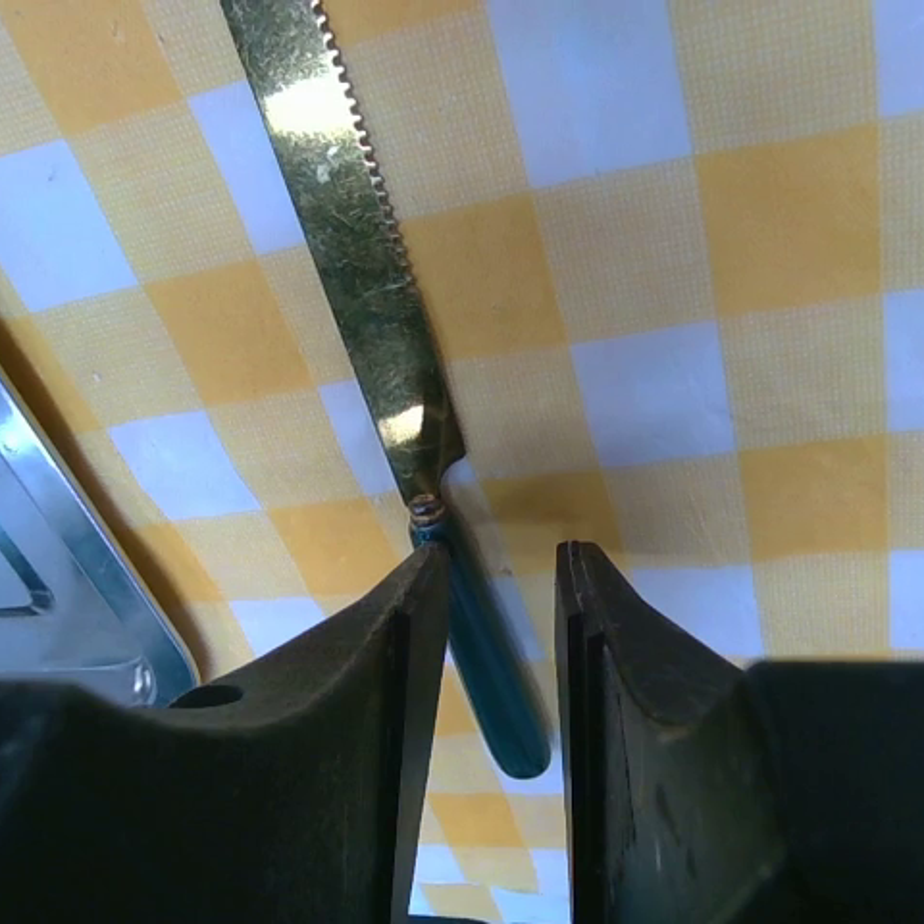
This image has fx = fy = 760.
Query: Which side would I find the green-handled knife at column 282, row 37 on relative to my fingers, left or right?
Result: The green-handled knife at column 282, row 37? left.
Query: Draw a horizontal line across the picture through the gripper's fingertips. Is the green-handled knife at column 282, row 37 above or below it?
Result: In the picture, the green-handled knife at column 282, row 37 is above the gripper's fingertips.
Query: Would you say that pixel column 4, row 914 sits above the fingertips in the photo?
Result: No.
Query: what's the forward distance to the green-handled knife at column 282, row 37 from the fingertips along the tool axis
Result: It's 39 mm.
